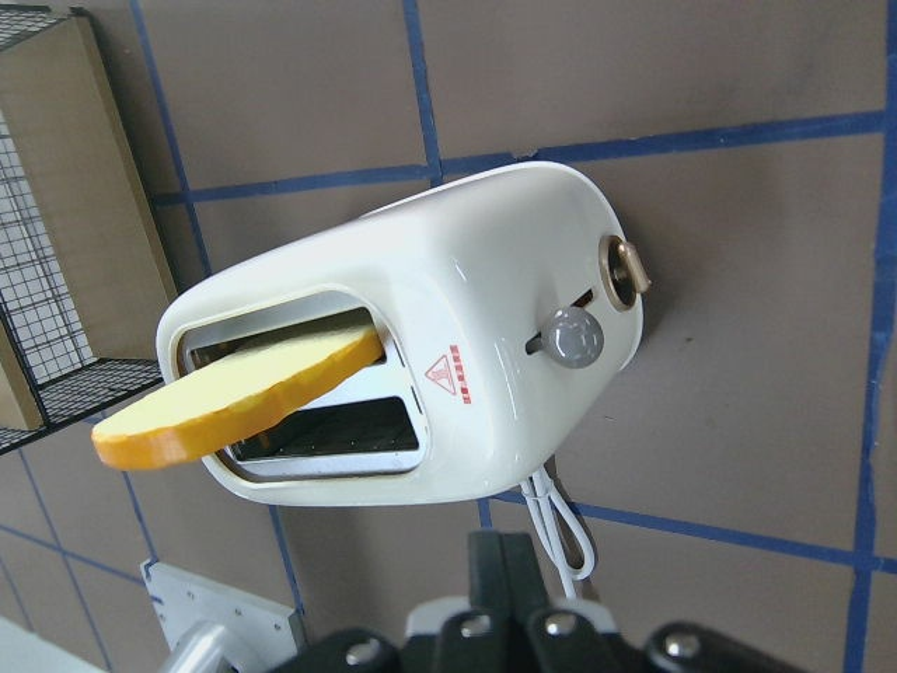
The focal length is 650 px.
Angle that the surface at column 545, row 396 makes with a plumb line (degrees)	16
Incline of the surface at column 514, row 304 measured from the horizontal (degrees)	77
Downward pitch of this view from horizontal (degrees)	52
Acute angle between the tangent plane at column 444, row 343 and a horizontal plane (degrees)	4
